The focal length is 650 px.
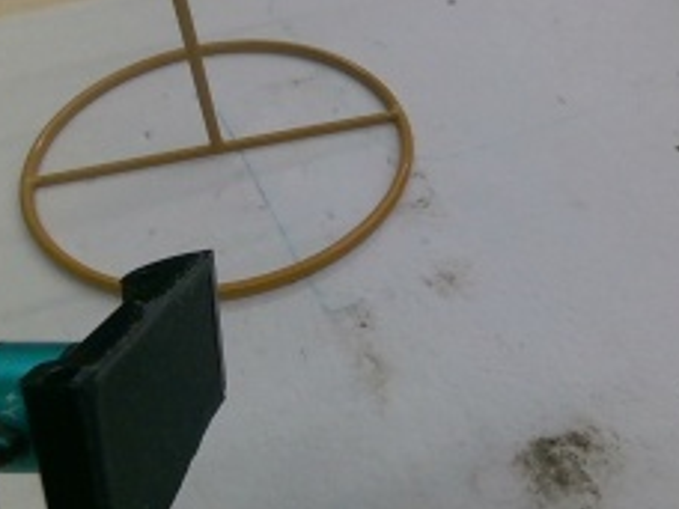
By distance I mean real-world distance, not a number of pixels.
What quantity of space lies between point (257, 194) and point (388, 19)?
15.3 cm

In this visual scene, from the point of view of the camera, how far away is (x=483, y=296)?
0.228 metres

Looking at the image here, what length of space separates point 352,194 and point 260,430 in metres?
0.108

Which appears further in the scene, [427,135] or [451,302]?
[427,135]

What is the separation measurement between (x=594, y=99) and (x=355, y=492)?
21.9cm

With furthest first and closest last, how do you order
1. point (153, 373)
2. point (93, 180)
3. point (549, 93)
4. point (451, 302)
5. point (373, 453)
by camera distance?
point (549, 93) → point (93, 180) → point (451, 302) → point (373, 453) → point (153, 373)

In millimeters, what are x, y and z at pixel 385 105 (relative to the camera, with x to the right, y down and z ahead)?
(23, -71, 307)

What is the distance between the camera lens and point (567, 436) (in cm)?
19.0

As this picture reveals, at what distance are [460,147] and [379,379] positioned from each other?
4.83 inches

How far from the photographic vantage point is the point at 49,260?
254 millimetres

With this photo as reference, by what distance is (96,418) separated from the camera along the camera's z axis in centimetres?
6.8

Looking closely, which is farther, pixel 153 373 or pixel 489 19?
pixel 489 19

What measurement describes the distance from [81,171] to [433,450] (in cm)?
19.0

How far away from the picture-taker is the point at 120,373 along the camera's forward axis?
7.3cm

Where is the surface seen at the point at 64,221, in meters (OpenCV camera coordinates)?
(-0.109, -0.013, 0.268)

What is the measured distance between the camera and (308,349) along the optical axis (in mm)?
219

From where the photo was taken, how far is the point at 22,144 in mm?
303

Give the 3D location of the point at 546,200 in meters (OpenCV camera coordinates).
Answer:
(0.085, -0.022, 0.258)

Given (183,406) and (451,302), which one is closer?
(183,406)

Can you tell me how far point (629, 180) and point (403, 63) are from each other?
0.426ft

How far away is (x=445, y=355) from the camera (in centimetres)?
21.3

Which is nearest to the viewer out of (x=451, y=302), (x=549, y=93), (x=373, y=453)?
(x=373, y=453)

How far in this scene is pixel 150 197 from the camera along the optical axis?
27.4 centimetres
